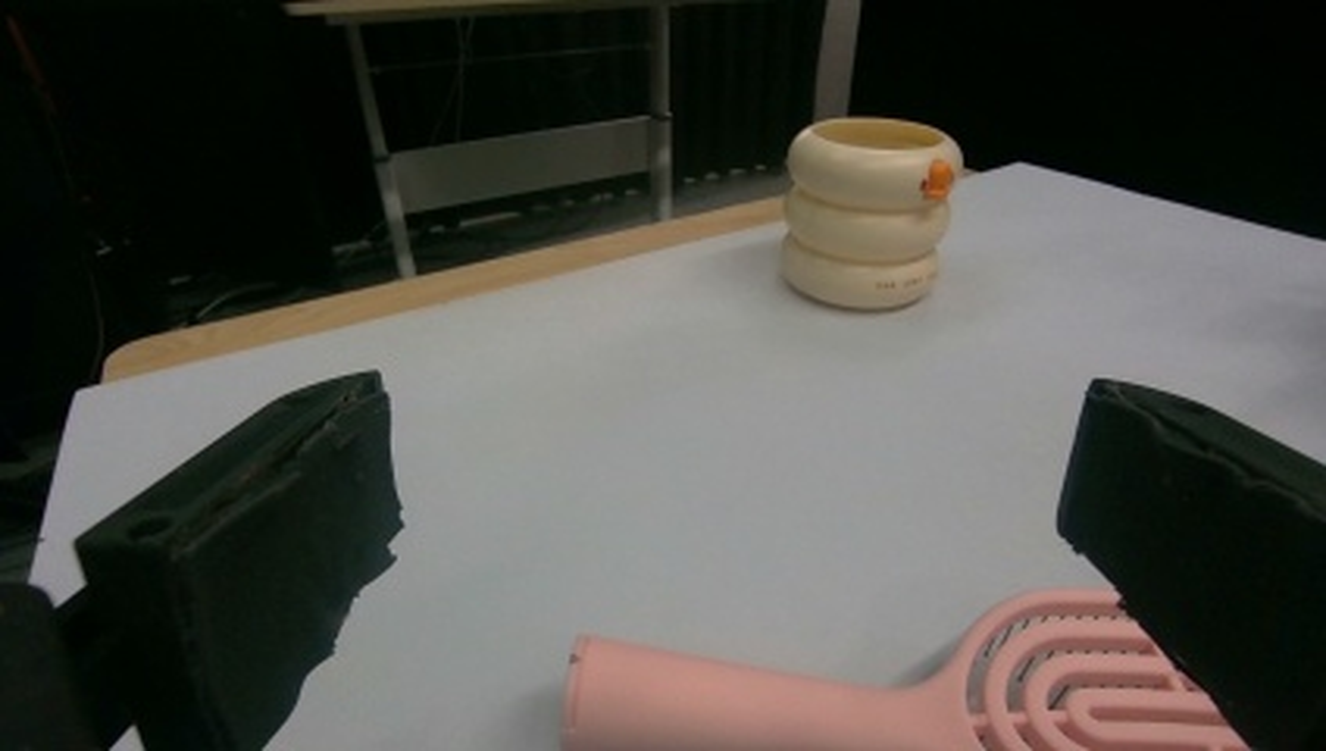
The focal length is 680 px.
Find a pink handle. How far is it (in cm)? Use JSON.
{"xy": [655, 699], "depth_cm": 17.6}
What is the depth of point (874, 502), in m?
0.286
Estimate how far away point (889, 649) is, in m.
0.227
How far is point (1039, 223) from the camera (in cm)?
55.2
